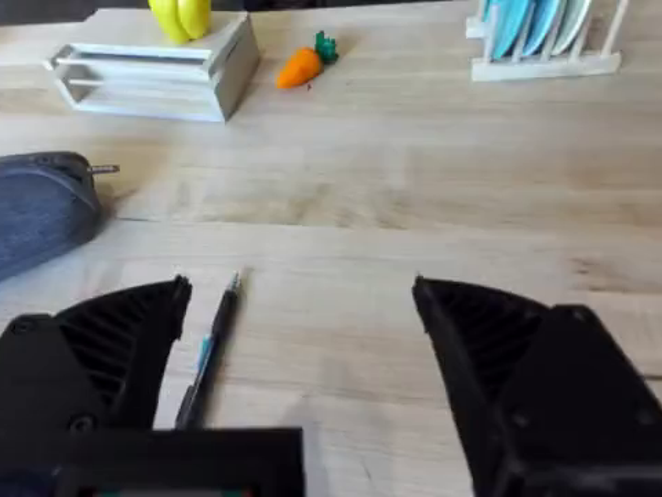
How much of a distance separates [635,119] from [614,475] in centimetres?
42.8

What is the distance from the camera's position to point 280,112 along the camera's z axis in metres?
0.496

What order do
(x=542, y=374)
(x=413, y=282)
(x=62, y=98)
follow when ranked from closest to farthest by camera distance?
(x=542, y=374), (x=413, y=282), (x=62, y=98)

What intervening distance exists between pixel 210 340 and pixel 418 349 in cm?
14.9

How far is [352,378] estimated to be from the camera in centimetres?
34.7

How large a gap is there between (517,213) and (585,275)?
0.220ft

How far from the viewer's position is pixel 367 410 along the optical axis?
0.335m

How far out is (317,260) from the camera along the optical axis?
0.399 metres

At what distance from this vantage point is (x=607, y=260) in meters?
0.376

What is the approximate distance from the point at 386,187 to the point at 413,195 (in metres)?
0.024

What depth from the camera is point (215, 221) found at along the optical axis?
43.0 centimetres

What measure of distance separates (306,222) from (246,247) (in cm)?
5.4

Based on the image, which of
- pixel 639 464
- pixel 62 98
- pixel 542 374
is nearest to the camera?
pixel 639 464

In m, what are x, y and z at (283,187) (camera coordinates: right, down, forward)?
(-0.042, -0.054, 0.444)

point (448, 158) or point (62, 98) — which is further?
point (62, 98)

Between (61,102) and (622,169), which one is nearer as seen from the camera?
(622,169)

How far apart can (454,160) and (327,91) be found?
152mm

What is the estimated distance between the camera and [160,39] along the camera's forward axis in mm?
488

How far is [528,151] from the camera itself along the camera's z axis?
437 millimetres

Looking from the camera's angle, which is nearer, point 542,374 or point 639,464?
point 639,464

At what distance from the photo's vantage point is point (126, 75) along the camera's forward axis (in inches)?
20.34

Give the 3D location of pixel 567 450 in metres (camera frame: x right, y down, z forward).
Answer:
(0.046, 0.040, 0.102)

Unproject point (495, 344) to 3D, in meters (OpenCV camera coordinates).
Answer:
(0.044, 0.026, 0.139)
